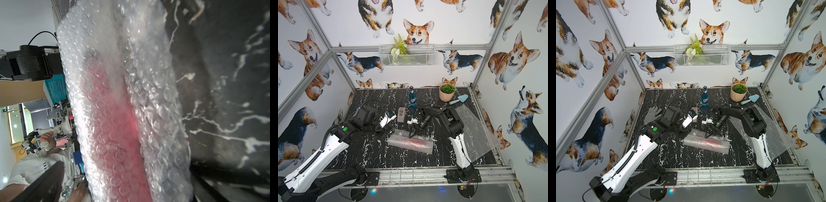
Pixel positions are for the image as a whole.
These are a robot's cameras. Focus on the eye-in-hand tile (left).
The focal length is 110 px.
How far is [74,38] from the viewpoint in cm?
11.0

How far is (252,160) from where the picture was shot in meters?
0.061

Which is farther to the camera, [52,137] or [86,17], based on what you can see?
[52,137]

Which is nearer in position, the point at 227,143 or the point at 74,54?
the point at 227,143

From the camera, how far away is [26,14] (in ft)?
1.445

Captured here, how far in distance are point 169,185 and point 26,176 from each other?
45.62 inches

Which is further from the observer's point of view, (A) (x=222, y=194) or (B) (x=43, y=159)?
(B) (x=43, y=159)

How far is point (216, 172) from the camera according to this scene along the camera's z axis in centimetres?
7.5

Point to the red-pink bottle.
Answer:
(113, 133)

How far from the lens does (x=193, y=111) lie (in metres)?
0.077

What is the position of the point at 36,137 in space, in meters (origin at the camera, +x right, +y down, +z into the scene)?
(-0.965, 0.332, 0.981)

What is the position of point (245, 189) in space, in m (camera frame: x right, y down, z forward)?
(0.056, 0.042, 0.066)

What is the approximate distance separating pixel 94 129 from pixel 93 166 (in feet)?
0.110

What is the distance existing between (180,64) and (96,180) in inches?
4.62

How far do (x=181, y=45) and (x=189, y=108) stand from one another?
0.120 ft

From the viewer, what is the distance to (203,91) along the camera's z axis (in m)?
0.070

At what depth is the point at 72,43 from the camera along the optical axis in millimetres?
111

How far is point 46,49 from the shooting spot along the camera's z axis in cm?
33.5
